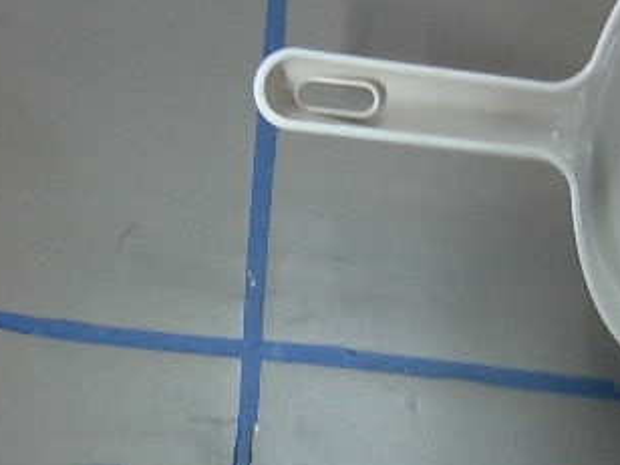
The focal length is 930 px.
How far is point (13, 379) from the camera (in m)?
0.455
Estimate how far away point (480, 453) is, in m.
0.435
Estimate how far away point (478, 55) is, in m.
0.429
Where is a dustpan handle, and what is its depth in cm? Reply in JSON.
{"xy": [321, 93], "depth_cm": 43.8}
